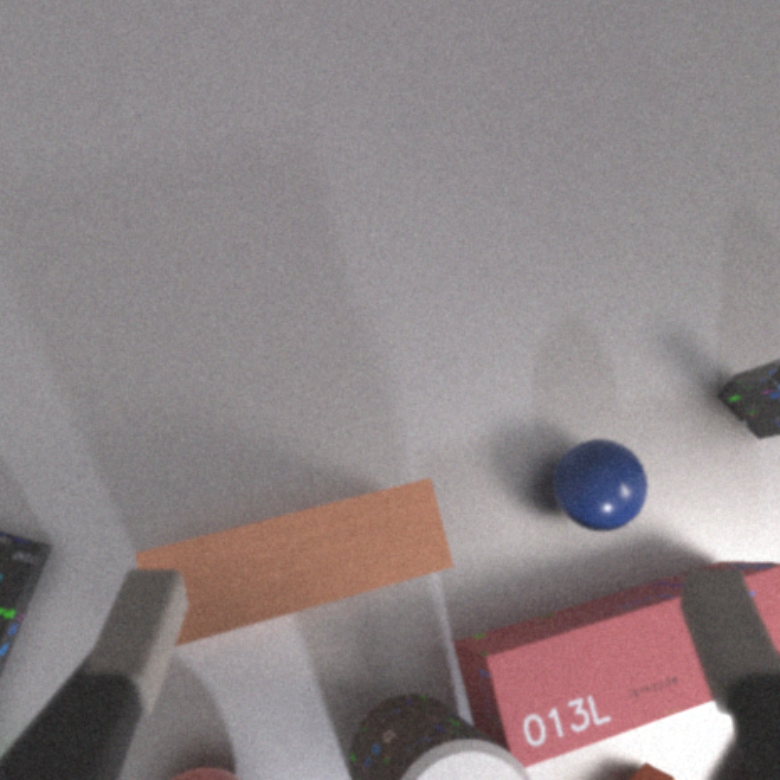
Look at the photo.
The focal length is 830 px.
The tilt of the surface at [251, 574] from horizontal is 0 deg.
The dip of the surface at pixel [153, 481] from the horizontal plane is 0 deg.
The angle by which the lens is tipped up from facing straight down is 15 deg.
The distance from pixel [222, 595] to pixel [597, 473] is 21 cm.
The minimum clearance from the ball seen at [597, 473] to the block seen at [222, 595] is 9 cm.
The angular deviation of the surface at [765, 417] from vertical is 0 deg.
